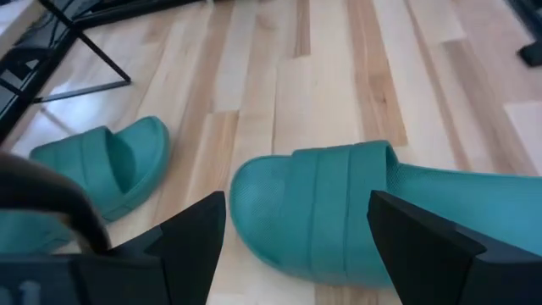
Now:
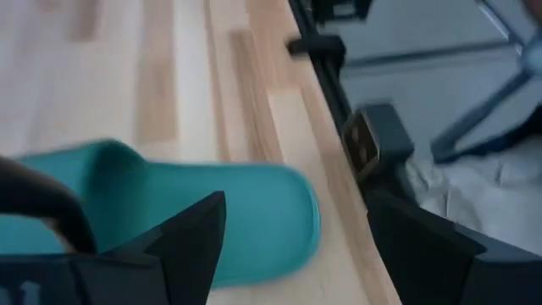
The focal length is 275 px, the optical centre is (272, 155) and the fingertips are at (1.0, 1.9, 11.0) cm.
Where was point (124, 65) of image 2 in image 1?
[341, 75]
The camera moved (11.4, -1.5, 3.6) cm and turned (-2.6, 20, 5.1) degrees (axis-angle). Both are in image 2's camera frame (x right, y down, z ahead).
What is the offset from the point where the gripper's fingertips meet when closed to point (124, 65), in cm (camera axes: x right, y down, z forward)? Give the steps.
Match in image 1: (341, 75)
Lens distortion: small
With the camera's turn undone = (341, 75) rotated by (2.6, -20, -5.1) degrees = (236, 61)
Disparity in x = 236 - 124 = 112 px
Pixels from centre = 236 - 272 = -36 px
Depth = (focal length * move right - pixels from centre * move ahead) / disparity = (275 * 11.4 - (-36) * 3.6) / 112 = (3135 - (-129.6)) / 112 = 3264.6 / 112 = 29.1 cm
Right of the camera: about -15.8 cm
Down from the camera: about -9.7 cm
Offset = (right, down, depth) - fingertips = (-15.8, -9.7, 29.1) - (1.0, 1.9, 11.0) = (-16.8, -11.6, 18.1) cm
Between the fingers? no
